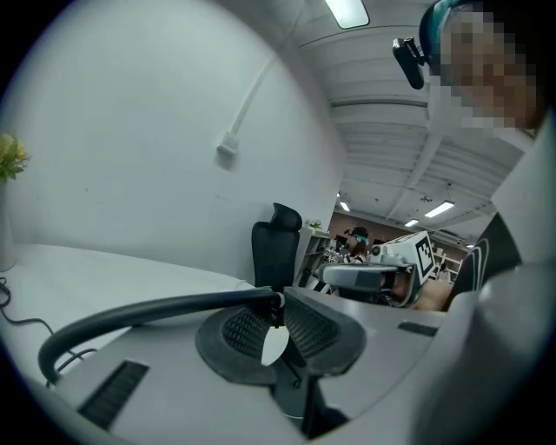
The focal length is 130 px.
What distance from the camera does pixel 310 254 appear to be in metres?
1.52

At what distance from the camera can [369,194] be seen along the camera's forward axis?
3424mm

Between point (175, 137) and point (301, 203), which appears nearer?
point (175, 137)

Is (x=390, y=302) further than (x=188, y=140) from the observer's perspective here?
No

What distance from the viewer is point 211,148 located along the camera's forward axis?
548 millimetres

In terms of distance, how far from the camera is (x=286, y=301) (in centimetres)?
10.2

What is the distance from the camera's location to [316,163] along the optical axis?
1.33m

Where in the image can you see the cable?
(148,310)

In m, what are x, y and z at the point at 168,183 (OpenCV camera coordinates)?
(-0.469, -0.164, 0.457)

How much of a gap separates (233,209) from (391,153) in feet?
8.36

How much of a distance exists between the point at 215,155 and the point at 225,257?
59.4cm

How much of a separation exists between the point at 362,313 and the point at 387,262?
165 millimetres

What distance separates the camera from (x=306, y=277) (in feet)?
4.38

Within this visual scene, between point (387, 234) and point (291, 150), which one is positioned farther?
point (387, 234)

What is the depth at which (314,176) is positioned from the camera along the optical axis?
135.4 centimetres

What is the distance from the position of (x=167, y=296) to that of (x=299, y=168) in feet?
3.96

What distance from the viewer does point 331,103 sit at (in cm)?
128.2

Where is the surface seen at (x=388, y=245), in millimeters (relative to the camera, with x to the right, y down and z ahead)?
(190, 41, 185)
